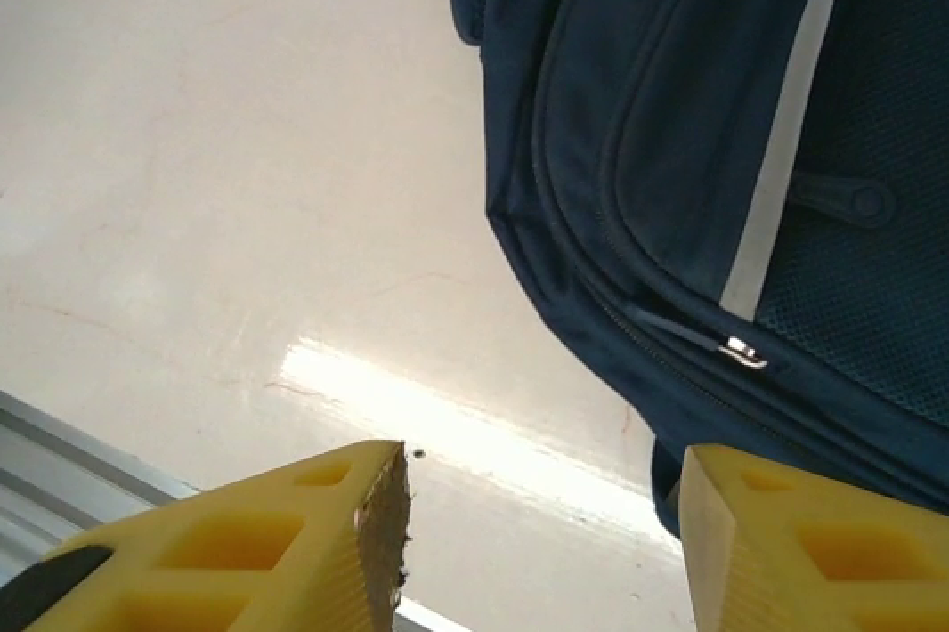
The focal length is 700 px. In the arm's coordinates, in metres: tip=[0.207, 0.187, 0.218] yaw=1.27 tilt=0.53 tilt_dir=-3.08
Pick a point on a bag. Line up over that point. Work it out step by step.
Bag: pixel (681, 64)
Spot straight below the gripper: (627, 343)
Offset right in the image ≈ 0.017 m
Offset up in the image ≈ 0.083 m
Image right, in the arm's axes = (cos(yaw), sin(yaw)) = (cos(1.27), sin(1.27)) = (0.296, 0.955)
Image up, in the arm's axes = (-sin(yaw), cos(yaw)) = (-0.955, 0.296)
Move = offset right * image right + offset up * image up = 0.017 * (0.296, 0.955) + 0.083 * (-0.955, 0.296) = (-0.074, 0.041) m
Target = tip + move = (0.207, 0.187) + (-0.074, 0.041) = (0.133, 0.228) m
Distance to move = sqrt((-0.074)^2 + 0.041^2) = 0.085 m
Lined up before moving (within 0.02 m)? 0.085 >= 0.02, so no
